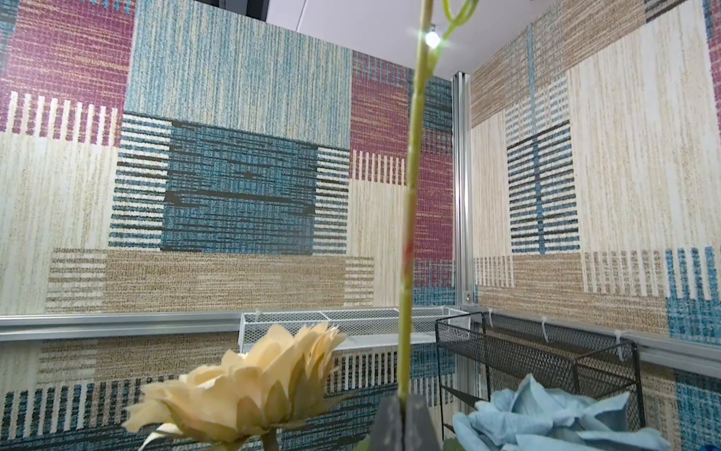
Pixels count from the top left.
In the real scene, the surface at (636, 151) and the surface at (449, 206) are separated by 427 millimeters, point to point.
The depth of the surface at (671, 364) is 389 millimeters.
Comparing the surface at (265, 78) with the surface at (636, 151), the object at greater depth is the surface at (265, 78).
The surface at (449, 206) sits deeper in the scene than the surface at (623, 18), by 367 millimeters.
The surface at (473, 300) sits 807 millimeters from the camera.
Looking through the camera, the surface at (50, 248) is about 589 millimeters away.
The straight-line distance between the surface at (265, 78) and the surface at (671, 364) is 783 millimeters.
